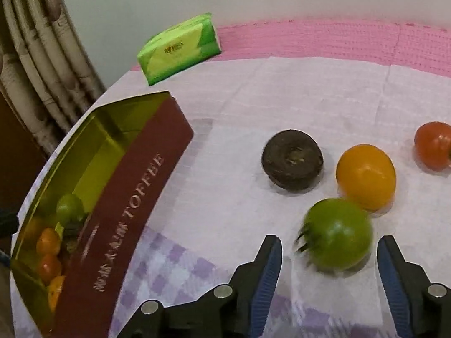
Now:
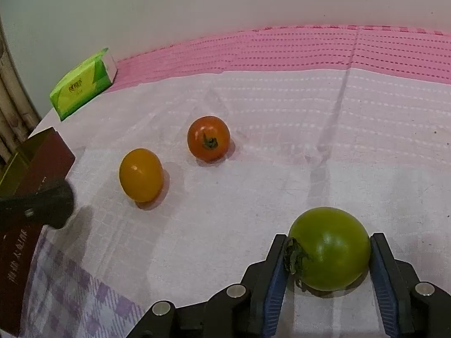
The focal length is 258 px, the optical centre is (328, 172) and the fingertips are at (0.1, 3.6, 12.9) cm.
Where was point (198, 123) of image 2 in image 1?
[432, 127]
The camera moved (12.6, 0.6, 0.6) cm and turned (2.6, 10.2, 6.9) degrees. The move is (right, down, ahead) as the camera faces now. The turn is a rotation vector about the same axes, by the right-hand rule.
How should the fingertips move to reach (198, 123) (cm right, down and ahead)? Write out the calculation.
Match in image 1: (432, 127)
Lens distortion: too large to triangulate
Estimated depth ≈ 15.7 cm
Right of the camera ≈ -8.7 cm
Down from the camera ≈ -3.4 cm
From the fingertips = (right, down, depth) - fingertips = (-8.7, -3.4, 15.7) - (0.1, 3.6, 12.9) = (-8.8, -7.0, 2.8) cm
Between the fingers? no
